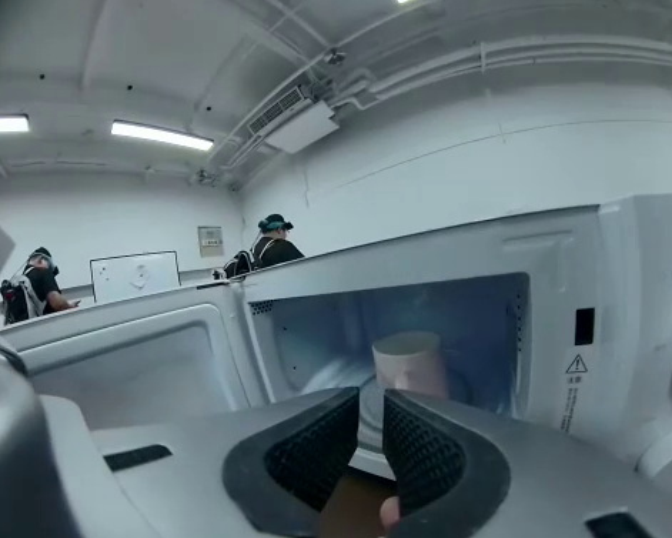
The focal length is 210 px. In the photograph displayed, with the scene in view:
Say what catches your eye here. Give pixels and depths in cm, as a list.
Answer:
- cup (408, 366): 18.8 cm

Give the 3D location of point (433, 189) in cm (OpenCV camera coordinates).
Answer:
(98.2, -85.3, 204.9)

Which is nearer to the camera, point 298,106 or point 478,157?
point 478,157

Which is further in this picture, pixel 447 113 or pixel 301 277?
pixel 447 113

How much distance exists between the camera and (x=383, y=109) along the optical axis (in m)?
2.31

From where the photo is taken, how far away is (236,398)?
0.23m

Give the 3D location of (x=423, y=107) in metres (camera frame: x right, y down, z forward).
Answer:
(0.901, -1.839, 2.016)

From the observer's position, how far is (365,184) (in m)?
2.54

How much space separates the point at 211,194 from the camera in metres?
3.76

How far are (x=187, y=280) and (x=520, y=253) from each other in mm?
4108

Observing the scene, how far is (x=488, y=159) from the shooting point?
1674mm

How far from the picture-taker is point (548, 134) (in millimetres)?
1279

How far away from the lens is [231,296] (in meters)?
0.26

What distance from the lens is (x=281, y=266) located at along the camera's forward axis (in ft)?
0.68

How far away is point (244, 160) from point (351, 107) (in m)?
1.91

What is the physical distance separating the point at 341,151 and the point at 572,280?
10.040 ft

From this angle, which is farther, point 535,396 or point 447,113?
point 447,113

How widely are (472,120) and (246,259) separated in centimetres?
247.0
